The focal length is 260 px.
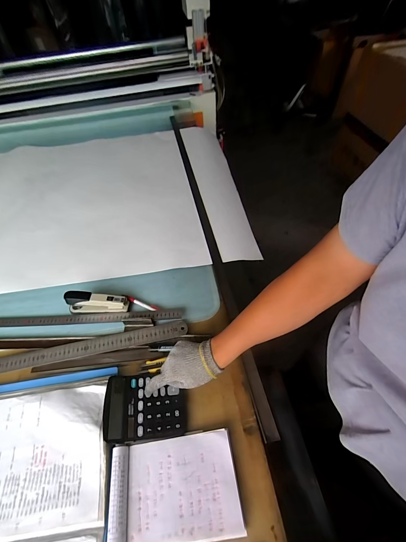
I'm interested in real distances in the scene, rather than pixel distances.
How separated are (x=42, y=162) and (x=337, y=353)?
1.327 meters

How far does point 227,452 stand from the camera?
1.349 ft

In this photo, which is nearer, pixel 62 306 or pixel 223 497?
pixel 223 497

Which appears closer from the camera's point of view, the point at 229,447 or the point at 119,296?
the point at 229,447

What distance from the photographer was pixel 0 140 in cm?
160.7

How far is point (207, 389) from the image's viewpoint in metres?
0.497

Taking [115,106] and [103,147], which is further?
[115,106]

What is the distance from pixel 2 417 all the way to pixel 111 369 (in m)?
0.211

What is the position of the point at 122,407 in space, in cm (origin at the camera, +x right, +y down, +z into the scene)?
(-15.0, 25.5, 45.4)

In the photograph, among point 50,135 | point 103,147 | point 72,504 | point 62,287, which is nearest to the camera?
point 72,504

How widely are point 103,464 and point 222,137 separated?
1746 mm

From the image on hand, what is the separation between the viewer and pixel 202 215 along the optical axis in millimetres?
889

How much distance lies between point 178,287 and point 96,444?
37.9cm

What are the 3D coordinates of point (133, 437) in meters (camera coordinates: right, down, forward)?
(-0.123, 0.294, 0.425)

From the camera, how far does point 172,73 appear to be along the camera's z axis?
1.432m

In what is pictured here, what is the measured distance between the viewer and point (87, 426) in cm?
43.0

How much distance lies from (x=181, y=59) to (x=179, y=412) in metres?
1.646

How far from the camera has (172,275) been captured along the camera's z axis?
694mm

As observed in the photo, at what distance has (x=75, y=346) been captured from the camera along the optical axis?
22.36 inches

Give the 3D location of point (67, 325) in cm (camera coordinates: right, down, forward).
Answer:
(-32.9, 13.5, 60.5)

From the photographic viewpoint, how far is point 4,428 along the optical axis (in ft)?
1.477

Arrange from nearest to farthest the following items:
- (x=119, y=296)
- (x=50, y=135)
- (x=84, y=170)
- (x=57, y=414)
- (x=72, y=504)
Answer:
(x=72, y=504)
(x=57, y=414)
(x=119, y=296)
(x=84, y=170)
(x=50, y=135)

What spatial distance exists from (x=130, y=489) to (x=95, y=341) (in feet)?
0.969
